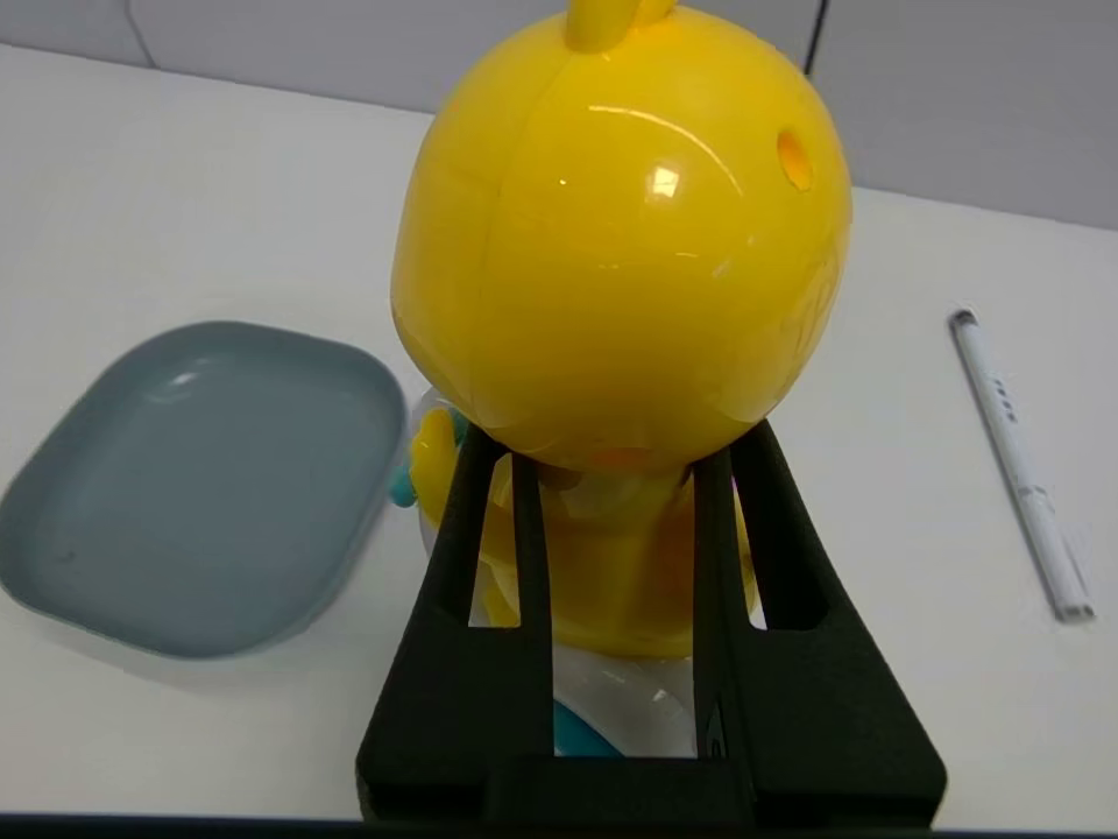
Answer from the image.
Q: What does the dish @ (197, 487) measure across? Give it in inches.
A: 5.2in
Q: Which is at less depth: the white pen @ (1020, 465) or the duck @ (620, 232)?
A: The duck
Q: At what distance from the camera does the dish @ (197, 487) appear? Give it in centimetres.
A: 29.7cm
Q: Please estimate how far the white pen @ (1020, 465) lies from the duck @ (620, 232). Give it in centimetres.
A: 27.8cm
